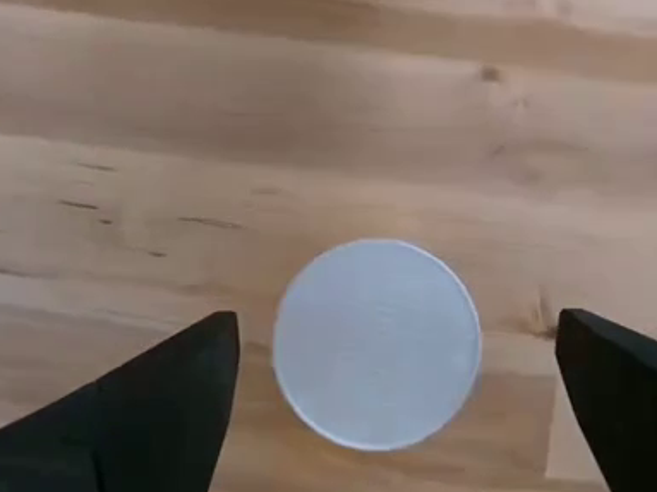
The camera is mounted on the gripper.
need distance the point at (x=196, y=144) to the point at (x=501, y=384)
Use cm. 12.9 cm
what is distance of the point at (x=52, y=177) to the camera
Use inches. 7.5 in
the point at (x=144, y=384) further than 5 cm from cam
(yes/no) yes
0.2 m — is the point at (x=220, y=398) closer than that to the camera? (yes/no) yes
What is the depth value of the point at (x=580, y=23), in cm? 18.3 cm
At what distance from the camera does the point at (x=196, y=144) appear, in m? 0.189 m
